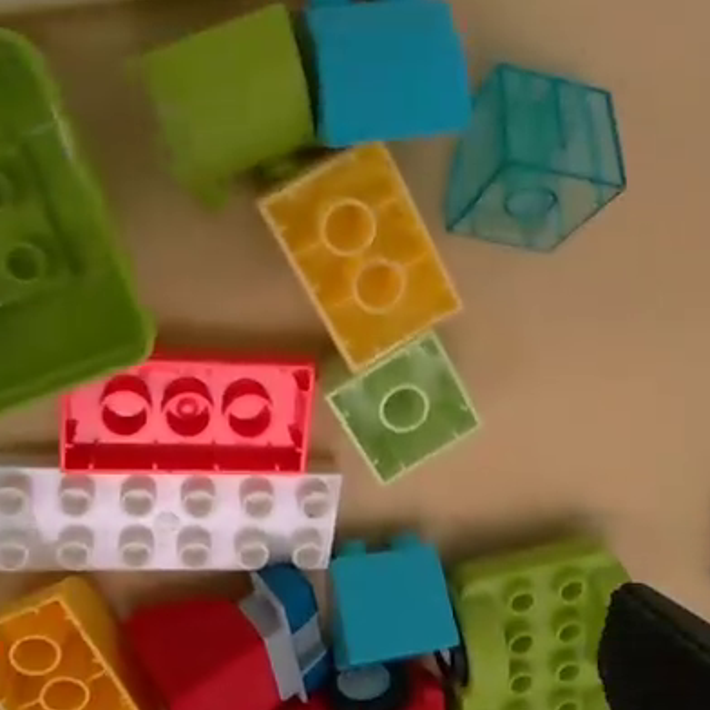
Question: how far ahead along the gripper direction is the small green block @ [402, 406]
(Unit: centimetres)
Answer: About 9.2 centimetres along the axis.

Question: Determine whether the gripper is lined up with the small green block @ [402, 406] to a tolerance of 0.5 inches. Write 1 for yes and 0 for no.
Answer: 0

